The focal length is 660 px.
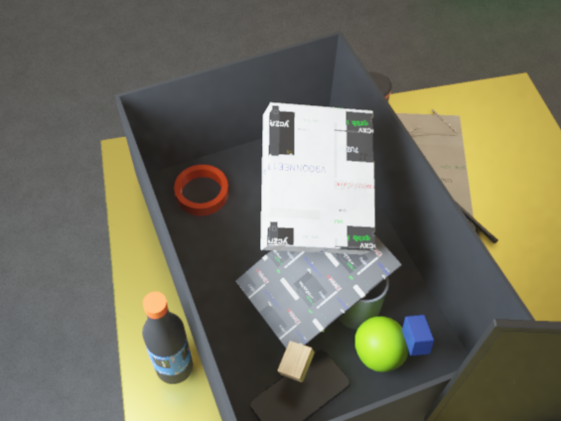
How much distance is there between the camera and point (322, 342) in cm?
106.2

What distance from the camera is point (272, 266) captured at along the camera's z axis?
3.353 feet

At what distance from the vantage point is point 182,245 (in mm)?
1151

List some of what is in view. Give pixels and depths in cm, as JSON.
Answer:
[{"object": "block", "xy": [417, 335], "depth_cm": 95.7}, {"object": "book", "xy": [313, 288], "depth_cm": 99.9}, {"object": "bottle", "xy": [166, 341], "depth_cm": 89.5}, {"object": "pencil", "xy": [479, 225], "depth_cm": 118.2}]

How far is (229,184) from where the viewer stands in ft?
4.023

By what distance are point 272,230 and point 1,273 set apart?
125.1cm

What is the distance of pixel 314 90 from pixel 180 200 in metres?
0.322

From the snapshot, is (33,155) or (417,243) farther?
(33,155)

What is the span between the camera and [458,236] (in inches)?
38.04

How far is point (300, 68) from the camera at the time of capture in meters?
1.168

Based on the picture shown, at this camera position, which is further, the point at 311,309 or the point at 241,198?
the point at 241,198

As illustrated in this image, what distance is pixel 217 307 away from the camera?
42.90 inches

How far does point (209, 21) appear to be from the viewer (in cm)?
246.7

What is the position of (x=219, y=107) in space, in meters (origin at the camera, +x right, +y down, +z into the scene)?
(-0.108, -0.182, 1.168)

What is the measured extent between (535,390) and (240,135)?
0.690m

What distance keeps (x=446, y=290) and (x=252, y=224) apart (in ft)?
1.132

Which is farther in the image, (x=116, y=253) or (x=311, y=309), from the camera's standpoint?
(x=116, y=253)

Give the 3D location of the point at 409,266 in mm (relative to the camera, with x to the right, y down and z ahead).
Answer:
(218, 95, 1142)
